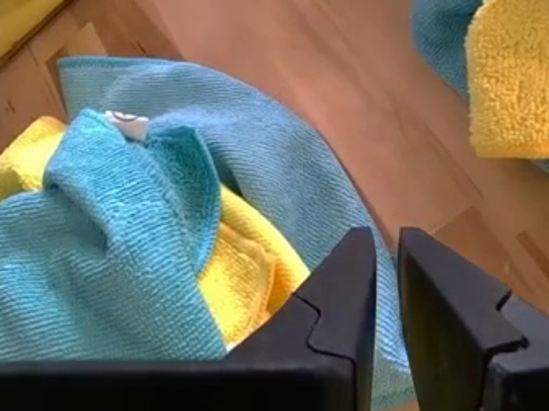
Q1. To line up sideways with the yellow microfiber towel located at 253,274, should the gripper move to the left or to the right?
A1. Left.

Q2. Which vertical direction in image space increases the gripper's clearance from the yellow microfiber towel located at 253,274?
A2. Up.

